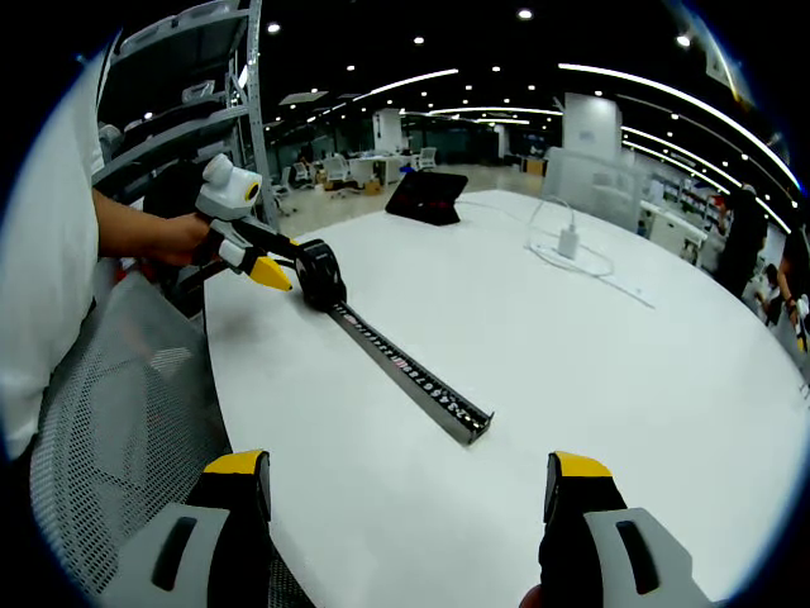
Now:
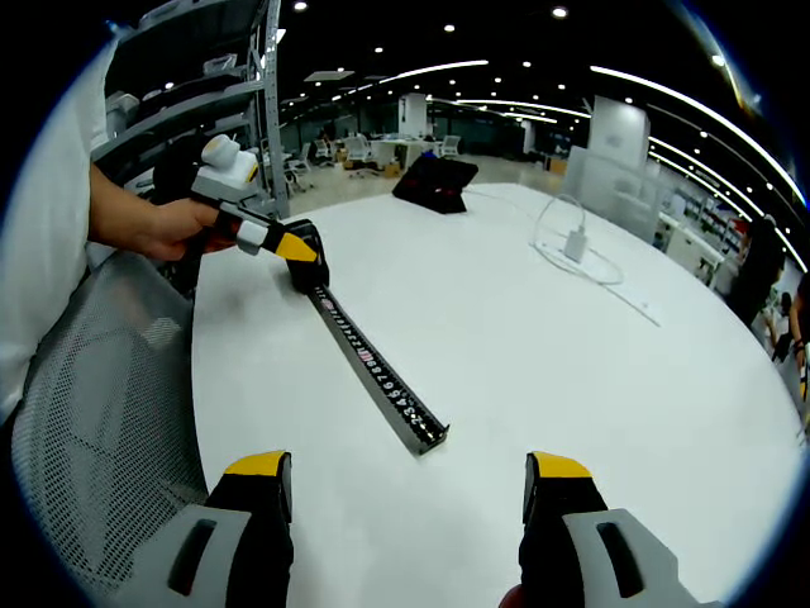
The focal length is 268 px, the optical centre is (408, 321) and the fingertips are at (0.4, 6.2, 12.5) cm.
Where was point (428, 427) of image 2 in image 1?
[473, 418]
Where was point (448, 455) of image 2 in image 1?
[493, 441]
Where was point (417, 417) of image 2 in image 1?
[461, 411]
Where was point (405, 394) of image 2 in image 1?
[446, 392]
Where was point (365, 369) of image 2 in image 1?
[403, 374]
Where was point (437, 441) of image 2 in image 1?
[483, 429]
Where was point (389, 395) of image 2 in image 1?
[431, 395]
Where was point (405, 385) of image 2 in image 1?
[444, 384]
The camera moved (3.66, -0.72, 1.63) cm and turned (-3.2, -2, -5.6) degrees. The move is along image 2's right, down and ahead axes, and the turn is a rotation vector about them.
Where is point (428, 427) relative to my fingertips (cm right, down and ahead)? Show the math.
Same point in image 1: (473, 418)
Lens distortion: small
Corrected for the turn = (473, 418) rotated by (3.2, 2, 5.6) degrees = (473, 408)
Parallax in x = 473 - 428 = 45 px
Pixels from centre = 473 - 408 = 65 px
Depth = (focal length × move right - pixels from centre × move ahead) / parallax = (268 × 3.66 - 65 × 1.63) / 45 = (980.88 - 105.95) / 45 = 874.93 / 45 = 19.4 cm
Right of the camera ≈ 1.5 cm
Down from the camera ≈ 8.1 cm
Offset = (right, down, depth) - fingertips = (1.5, 8.1, 19.4) - (0.4, 6.2, 12.5) = (1.1, 1.9, 6.9) cm
Between the fingers? no
